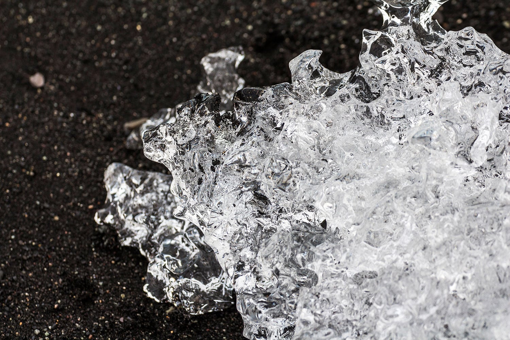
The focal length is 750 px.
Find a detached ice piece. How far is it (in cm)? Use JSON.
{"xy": [164, 240], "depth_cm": 54.1}
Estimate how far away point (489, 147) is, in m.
0.46
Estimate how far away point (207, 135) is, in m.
0.49
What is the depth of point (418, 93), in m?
0.48
